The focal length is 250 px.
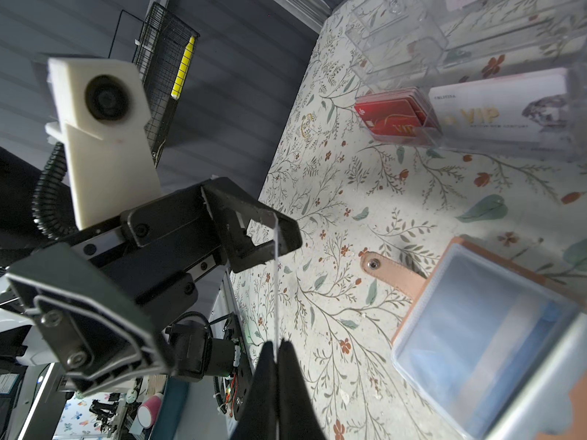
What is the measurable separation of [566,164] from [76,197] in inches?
11.62

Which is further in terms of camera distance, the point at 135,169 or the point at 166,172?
the point at 166,172

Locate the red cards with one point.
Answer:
[393, 114]

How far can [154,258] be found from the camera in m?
0.15

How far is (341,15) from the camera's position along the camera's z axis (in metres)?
0.55

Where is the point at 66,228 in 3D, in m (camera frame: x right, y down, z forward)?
(-0.160, 0.006, 0.163)

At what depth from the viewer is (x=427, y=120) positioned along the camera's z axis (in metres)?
0.23

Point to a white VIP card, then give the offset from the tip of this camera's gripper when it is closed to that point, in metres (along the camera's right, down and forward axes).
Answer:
(492, 110), offset (0.146, -0.121, 0.086)

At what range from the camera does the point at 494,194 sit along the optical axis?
0.646ft

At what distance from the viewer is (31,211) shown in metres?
0.15

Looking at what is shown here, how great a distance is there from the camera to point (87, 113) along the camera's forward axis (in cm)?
11.2

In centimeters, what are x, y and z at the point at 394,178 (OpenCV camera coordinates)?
(11.3, -4.5, 28.8)

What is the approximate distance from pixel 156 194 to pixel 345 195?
25.5 cm

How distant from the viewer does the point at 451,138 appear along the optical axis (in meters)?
0.23

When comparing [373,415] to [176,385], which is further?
[176,385]

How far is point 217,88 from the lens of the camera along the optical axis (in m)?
0.63

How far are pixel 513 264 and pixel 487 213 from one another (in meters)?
0.04

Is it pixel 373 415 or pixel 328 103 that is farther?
pixel 328 103

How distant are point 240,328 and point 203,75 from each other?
0.59 meters
